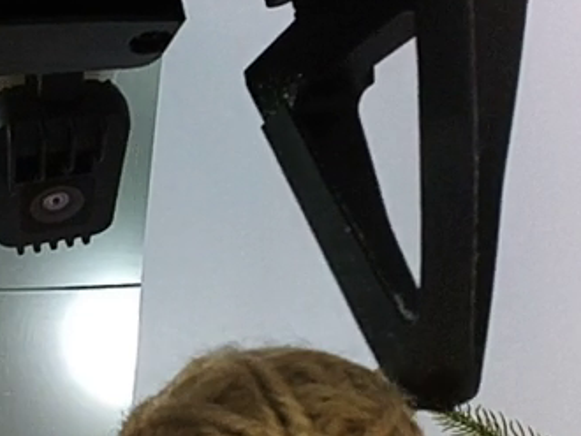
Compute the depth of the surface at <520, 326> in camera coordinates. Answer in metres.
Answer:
0.577 metres, roughly.
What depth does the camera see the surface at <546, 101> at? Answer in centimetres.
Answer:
Close to 62.6 centimetres.
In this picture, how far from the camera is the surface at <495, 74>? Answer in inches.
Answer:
3.1 inches from the camera.
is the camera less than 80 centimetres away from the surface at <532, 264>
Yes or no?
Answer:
Yes.
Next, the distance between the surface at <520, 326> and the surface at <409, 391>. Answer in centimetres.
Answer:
It's about 52.8 centimetres.
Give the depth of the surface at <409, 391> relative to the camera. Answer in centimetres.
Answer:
About 10.1 centimetres.
